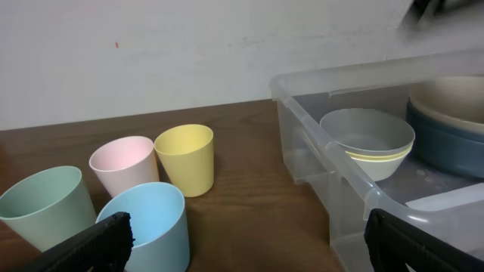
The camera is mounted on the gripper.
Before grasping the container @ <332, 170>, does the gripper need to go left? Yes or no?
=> no
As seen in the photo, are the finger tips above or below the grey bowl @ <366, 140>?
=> In the photo, the finger tips are below the grey bowl @ <366, 140>.
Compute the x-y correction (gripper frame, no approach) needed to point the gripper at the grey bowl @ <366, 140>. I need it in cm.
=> To center the grey bowl @ <366, 140> on the tool axis, the gripper moves 19.3 cm to the right and 10.1 cm down.
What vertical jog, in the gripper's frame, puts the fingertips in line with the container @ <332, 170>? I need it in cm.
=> The gripper's vertical error to the container @ <332, 170>, expressed in its own frame, is 4.0 cm down.
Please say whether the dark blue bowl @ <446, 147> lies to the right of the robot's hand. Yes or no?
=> yes
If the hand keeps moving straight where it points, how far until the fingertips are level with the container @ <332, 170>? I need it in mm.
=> The container @ <332, 170> is 96 mm ahead.
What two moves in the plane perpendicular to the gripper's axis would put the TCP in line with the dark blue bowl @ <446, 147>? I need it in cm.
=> The gripper should go 25.8 cm to the right and 7.6 cm down.
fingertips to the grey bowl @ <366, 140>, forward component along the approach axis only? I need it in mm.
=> It's 271 mm.
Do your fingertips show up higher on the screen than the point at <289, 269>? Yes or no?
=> Yes.
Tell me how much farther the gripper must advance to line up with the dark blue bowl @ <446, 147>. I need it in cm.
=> The dark blue bowl @ <446, 147>: 20.1 cm.
